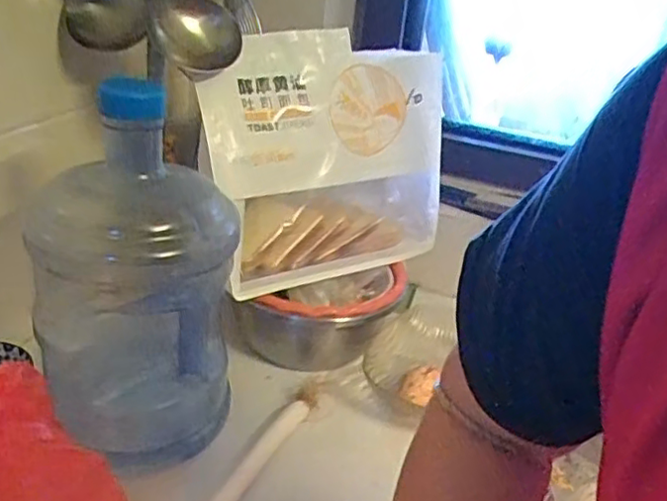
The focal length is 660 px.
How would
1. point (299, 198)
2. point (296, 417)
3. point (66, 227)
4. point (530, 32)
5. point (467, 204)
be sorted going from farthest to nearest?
point (467, 204)
point (530, 32)
point (299, 198)
point (296, 417)
point (66, 227)

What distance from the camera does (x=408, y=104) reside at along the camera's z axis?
2.824ft

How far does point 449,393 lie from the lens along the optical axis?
0.38m

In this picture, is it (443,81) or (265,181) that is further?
(443,81)

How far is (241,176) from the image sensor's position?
2.564 feet

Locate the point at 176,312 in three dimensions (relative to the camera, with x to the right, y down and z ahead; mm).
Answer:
(-150, 59, 625)

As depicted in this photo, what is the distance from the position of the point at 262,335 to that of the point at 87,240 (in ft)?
0.98

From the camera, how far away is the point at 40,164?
0.87 m

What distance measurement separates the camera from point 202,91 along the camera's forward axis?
0.75 m

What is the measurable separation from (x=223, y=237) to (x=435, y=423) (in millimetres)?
307

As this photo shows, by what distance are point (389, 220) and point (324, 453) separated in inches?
12.78

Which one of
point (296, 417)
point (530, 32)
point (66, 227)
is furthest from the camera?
point (530, 32)

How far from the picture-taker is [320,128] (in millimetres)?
828

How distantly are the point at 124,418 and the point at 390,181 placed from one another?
1.502ft

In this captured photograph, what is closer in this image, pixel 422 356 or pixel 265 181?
pixel 265 181

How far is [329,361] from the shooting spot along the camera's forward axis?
861mm

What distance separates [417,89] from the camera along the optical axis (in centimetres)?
85.8

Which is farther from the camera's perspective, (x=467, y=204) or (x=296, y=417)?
(x=467, y=204)

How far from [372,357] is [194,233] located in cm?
34.1

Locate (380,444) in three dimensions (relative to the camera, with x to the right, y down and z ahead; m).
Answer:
(0.057, 0.233, 0.787)

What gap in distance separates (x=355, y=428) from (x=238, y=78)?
0.44 meters

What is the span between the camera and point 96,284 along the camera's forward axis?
0.56 m

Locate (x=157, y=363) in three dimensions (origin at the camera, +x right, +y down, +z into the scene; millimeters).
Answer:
(-178, 115, 665)
